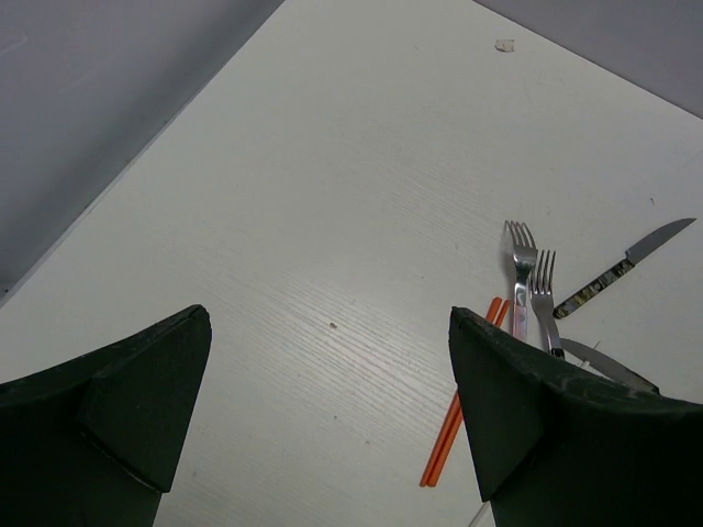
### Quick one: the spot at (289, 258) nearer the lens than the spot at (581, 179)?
yes

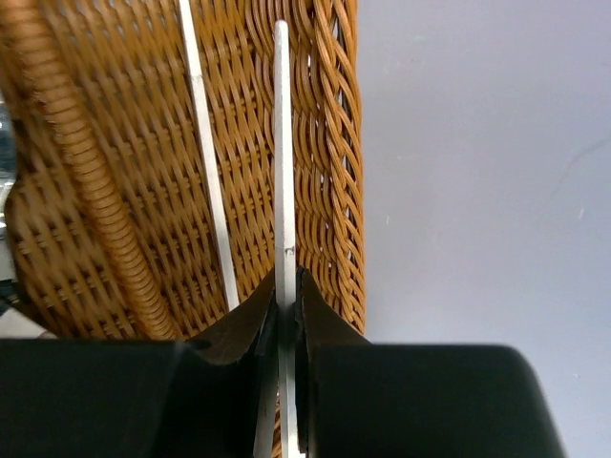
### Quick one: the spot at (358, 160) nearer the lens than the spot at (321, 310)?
no

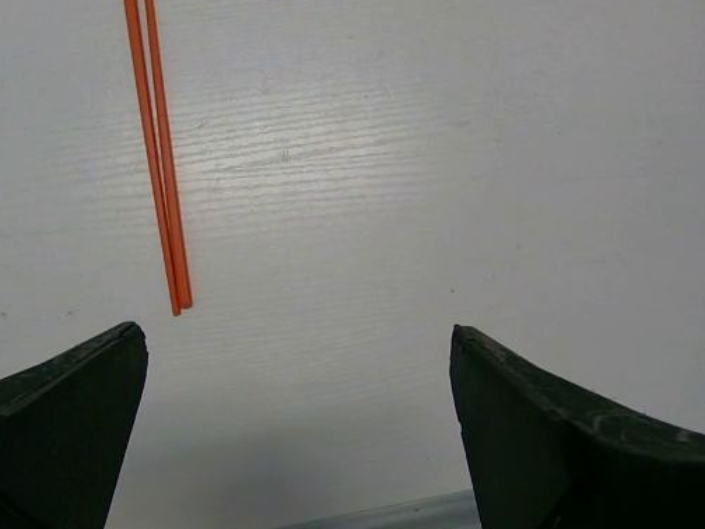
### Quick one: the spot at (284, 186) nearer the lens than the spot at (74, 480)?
no

